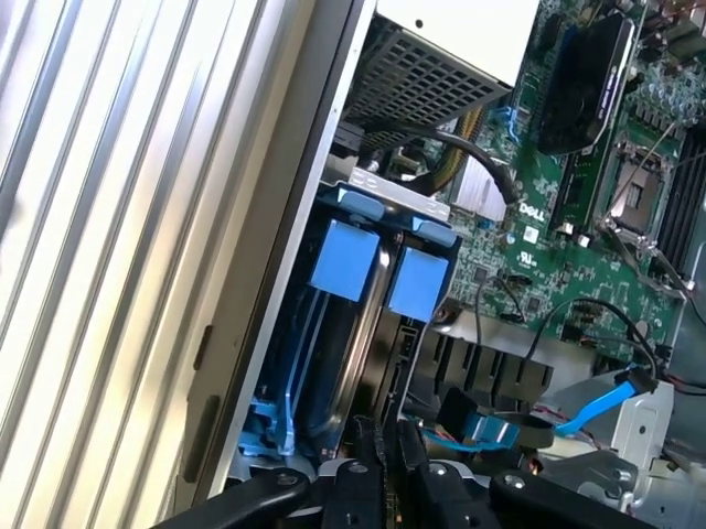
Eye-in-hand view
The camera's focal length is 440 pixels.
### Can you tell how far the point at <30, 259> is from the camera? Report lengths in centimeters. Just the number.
26.6

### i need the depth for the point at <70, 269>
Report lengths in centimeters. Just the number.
27.3

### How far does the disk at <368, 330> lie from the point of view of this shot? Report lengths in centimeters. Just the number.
17.4

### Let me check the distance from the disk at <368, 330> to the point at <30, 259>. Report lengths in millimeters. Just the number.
227

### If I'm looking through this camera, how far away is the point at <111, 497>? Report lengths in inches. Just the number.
11.4

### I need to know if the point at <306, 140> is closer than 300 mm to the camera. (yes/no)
Yes.

